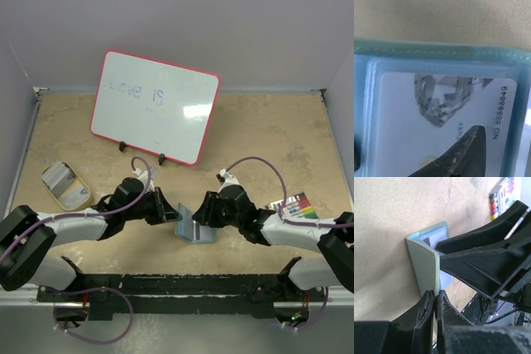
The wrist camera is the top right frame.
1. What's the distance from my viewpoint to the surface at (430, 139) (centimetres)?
Looks like 15.4 centimetres.
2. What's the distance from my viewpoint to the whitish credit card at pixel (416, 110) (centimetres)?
Looks like 14.8 centimetres.
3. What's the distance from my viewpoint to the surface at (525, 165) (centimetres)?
Looks like 16.1 centimetres.
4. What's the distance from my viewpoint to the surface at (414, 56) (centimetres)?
Looks like 14.6 centimetres.
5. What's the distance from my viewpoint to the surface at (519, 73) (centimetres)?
Looks like 15.9 centimetres.
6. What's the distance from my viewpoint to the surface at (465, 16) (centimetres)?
Looks like 18.8 centimetres.
